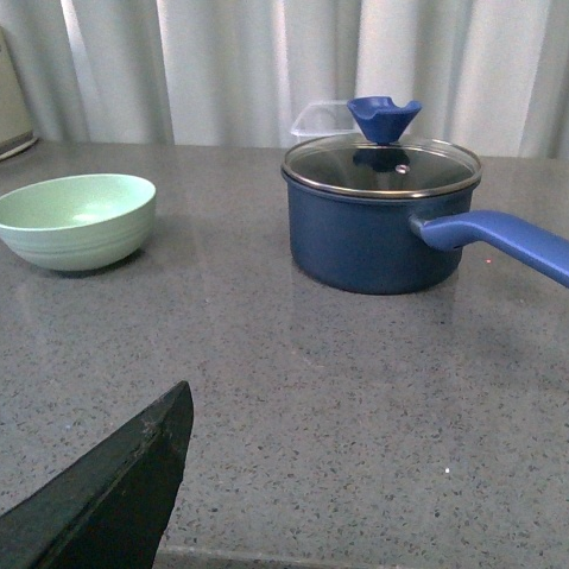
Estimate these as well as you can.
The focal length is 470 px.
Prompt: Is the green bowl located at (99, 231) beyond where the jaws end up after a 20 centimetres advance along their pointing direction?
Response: yep

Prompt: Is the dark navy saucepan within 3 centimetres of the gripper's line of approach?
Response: nope

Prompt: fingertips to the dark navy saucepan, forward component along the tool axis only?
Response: ~25.6 centimetres

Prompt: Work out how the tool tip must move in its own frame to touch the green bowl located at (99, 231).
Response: left by 20.2 centimetres / down by 7.9 centimetres / forward by 27.6 centimetres

